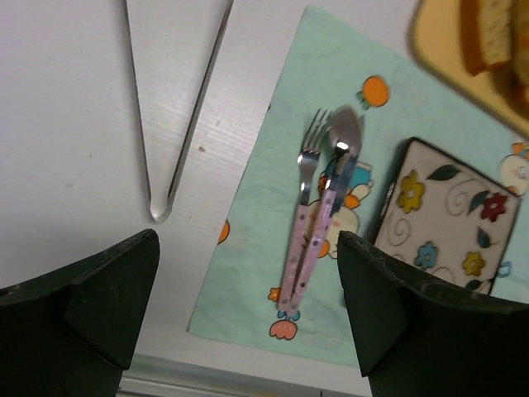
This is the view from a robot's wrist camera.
1. Out of the speckled bread slice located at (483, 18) and the flowered plate located at (449, 219), which is closer to where the gripper's fingertips are?
The flowered plate
2. Would going 20 inches forward leave the gripper's fingertips short of the yellow tray located at (436, 45)? (Y/N)
N
3. State whether the fingertips appear to the right or left of the yellow tray located at (436, 45) in the image.
Left
4. Does the yellow tray located at (436, 45) need to move down or up in the image so that it reaches the flowered plate located at (449, 219)?
Down
